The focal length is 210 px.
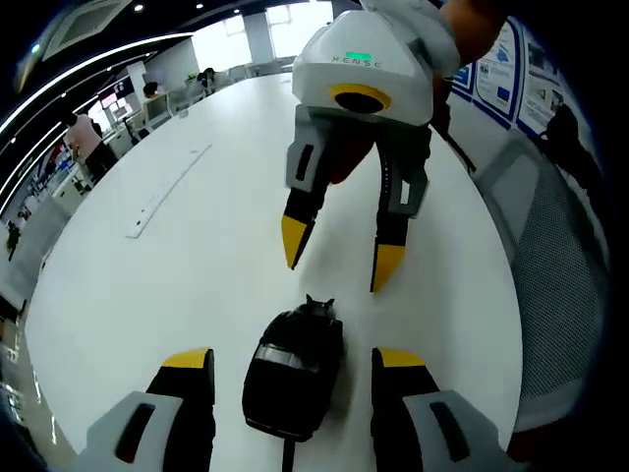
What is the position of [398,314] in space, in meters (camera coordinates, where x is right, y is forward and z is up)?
(0.090, 0.173, -0.060)

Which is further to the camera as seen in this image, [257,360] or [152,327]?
[152,327]

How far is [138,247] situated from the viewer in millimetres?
259

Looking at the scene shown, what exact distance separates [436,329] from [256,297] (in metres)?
0.181

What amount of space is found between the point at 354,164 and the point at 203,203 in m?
0.240

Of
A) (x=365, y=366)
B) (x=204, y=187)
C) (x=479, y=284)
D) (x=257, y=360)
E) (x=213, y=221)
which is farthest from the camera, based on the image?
(x=204, y=187)

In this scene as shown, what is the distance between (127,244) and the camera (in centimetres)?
26.7

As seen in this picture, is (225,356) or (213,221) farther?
(213,221)

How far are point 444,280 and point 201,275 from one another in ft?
0.887

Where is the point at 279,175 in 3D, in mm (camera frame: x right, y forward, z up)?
(-35, 311, 117)

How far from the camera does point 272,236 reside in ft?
0.788

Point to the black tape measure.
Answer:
(295,379)

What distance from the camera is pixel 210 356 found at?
8.9 cm

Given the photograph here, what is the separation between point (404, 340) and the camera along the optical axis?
0.158m

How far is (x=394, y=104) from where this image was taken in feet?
0.234

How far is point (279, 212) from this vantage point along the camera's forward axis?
261 millimetres

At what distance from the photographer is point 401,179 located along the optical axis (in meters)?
0.126

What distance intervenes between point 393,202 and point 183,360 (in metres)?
0.158
